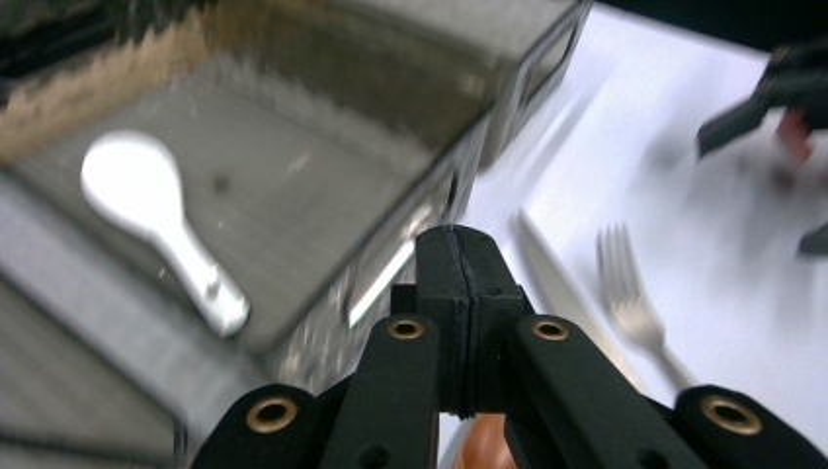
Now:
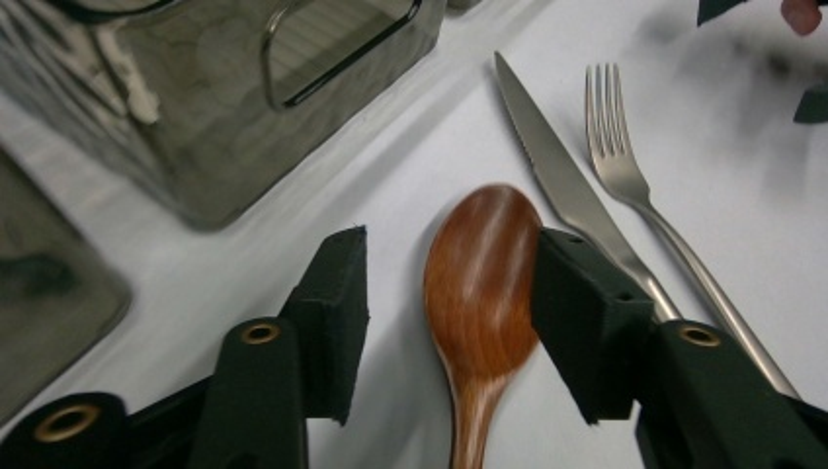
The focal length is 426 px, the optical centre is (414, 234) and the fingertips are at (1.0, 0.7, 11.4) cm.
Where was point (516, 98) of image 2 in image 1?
[539, 256]
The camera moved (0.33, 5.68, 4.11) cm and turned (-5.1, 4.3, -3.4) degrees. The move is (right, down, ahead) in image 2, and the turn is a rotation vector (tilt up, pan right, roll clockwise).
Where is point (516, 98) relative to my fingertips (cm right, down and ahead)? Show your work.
In image 1: (539, 256)
Lens distortion: small
With the camera's turn undone = (539, 256) rotated by (5.1, -4.3, 3.4) degrees = (504, 224)
Shift in y = 224 - 98 = 126 px
Pixels from centre = 224 - 234 = -10 px
Depth = (focal length · move down - pixels from centre · move ahead) / shift = (426 · 5.68 - (-10) · 4.11) / 126 = (2419.68 - (-41.1)) / 126 = 2460.78 / 126 = 19.5 cm
Right of the camera = (x - centre x) · depth / focal length = (516 - 414) · 19.5 / 426 = 4.7 cm
Down from the camera = (y - centre y) · depth / focal length = (98 - 234) · 19.5 / 426 = -6.2 cm
From the fingertips = (right, down, depth) - fingertips = (4.7, -6.2, 19.5) - (1.0, 0.7, 11.4) = (3.7, -6.9, 8.1) cm
Would the fingertips close on that exact spot? no
